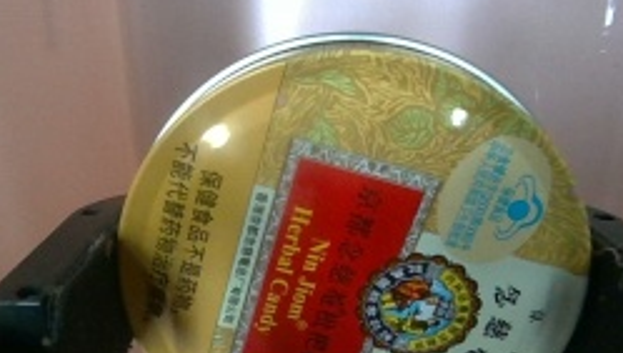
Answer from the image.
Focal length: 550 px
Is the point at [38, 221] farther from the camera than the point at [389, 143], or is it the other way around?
The point at [38, 221]

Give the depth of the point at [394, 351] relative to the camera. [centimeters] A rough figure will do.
~8 cm

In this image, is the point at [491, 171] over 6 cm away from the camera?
Yes

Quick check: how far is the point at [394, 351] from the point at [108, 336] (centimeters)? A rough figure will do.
~4 cm

